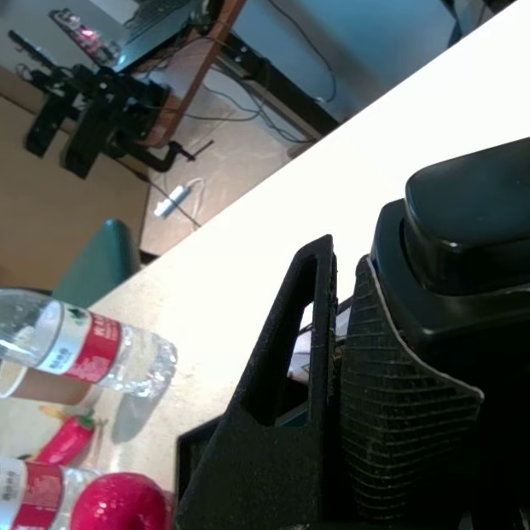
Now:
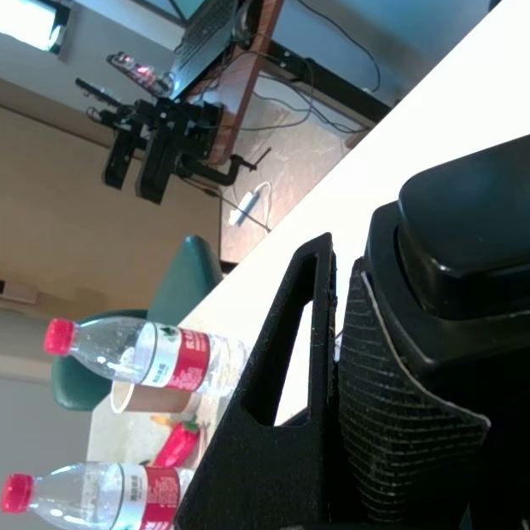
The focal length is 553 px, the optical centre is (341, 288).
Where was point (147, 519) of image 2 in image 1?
[19, 522]
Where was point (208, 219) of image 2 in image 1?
[133, 206]
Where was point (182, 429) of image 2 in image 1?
[74, 424]
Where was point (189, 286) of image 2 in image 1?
[102, 271]
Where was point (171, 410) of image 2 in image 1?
[65, 401]
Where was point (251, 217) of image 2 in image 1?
[181, 209]
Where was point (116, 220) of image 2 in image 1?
[30, 192]
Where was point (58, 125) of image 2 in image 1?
out of view
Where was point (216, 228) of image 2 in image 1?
[140, 216]
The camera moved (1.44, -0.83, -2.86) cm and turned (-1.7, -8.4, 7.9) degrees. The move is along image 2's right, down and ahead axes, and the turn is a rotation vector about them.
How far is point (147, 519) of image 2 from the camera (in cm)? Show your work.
In image 1: (19, 522)
Lens distortion: small
With the camera's turn undone = (19, 522) rotated by (1.7, 8.4, -7.9) degrees = (153, 522)
Parallax in x = 153 - 147 = 6 px, too small to triangulate
Depth ≈ 52.7 cm
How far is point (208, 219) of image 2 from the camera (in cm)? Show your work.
In image 1: (133, 206)
Lens distortion: small
With the camera's turn undone = (133, 206) rotated by (1.7, 8.4, -7.9) degrees = (211, 216)
Parallax in x = 211 - 208 = 3 px, too small to triangulate
Depth ≈ 299.6 cm
